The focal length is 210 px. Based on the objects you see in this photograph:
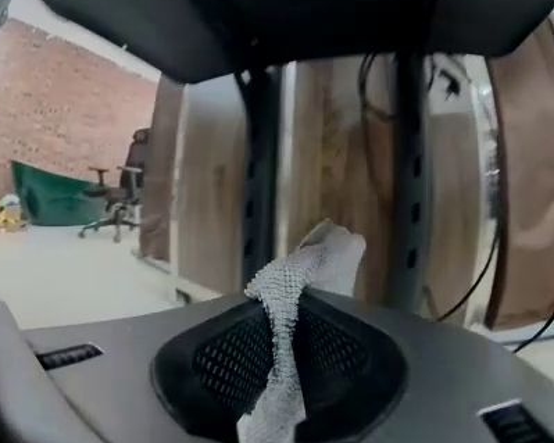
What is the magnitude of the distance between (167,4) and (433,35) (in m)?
0.288

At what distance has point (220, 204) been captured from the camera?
0.507m

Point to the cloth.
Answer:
(297, 288)

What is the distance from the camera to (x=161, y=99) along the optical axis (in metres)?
0.682

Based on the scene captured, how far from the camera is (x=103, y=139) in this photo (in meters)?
2.401

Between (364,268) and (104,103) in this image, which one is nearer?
(364,268)

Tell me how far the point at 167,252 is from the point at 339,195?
24.67 inches

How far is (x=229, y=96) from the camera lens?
466 mm

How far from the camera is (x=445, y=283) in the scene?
0.961 feet

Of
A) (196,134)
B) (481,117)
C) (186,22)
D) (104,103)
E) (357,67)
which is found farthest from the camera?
(104,103)

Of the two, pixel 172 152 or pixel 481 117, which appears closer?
pixel 481 117

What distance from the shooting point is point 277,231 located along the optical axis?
29.1 centimetres

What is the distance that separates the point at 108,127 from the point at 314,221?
138.04 inches

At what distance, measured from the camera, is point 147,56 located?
0.202 m

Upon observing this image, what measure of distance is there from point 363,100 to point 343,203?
0.639 ft

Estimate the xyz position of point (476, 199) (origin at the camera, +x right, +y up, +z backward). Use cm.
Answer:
(31.3, 2.0, -25.0)

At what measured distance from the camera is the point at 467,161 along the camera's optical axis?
24.9 cm

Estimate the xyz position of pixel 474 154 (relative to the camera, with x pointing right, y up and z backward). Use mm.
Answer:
(313, 90, -241)
